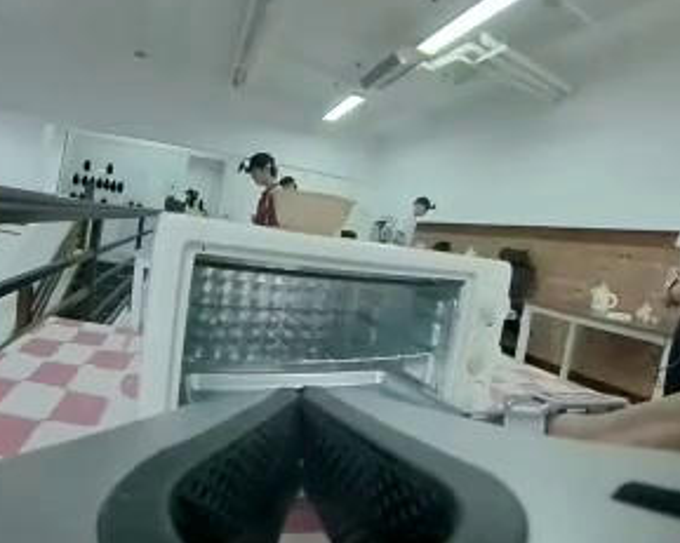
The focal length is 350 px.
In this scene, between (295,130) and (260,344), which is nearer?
(260,344)

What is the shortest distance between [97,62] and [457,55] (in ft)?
17.708

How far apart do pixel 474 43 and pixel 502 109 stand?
1497 millimetres

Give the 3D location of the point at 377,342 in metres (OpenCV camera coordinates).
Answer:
(0.061, 0.115, 0.579)

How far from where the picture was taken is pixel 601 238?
2916 mm

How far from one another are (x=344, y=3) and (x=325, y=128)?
276.4cm

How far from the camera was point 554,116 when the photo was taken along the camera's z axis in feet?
10.801

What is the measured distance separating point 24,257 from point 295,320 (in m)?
5.469

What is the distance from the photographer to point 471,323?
0.440 meters

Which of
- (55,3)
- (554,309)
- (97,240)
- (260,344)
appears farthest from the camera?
(55,3)

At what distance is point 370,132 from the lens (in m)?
6.125

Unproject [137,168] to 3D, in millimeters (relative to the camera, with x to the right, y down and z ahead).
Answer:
(-3402, -1699, 5210)

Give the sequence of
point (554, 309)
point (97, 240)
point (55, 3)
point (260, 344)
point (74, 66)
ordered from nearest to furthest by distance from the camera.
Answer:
point (260, 344) → point (97, 240) → point (554, 309) → point (55, 3) → point (74, 66)

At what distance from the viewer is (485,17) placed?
2311mm

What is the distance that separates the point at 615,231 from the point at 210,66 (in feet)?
19.429

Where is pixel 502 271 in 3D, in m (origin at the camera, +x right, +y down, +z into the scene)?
(0.214, 0.003, 0.456)

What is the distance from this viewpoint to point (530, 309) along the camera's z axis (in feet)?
8.823

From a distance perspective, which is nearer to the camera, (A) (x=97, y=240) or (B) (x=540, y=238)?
(A) (x=97, y=240)

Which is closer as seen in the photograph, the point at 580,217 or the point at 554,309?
the point at 554,309

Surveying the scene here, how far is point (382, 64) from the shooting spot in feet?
11.077

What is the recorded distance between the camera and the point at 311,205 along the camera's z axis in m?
0.444

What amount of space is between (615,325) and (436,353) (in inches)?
87.33

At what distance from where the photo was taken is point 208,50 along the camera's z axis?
4.432m
